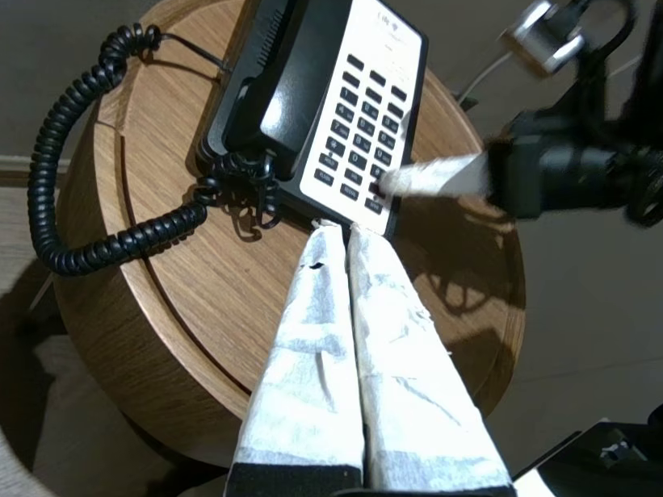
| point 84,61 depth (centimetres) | 62.2 |
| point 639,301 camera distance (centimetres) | 99.7 |
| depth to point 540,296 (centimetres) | 115.4 |
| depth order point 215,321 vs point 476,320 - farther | point 476,320 |
